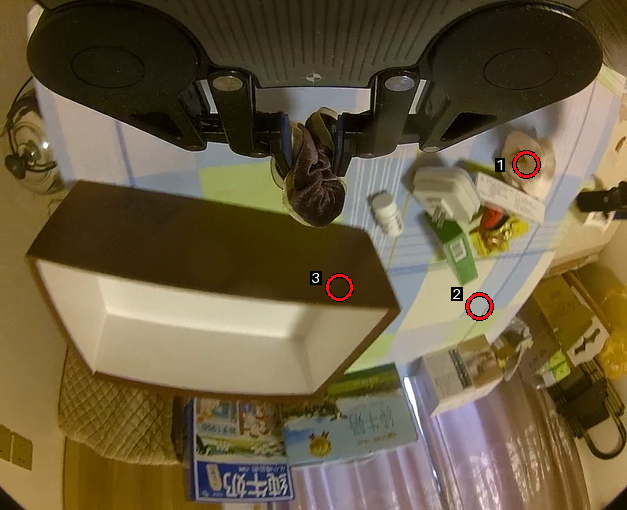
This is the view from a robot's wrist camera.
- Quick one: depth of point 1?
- 25.9 centimetres
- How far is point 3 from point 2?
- 43.6 centimetres
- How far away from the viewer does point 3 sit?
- 25.3 centimetres
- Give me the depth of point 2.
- 53.0 centimetres
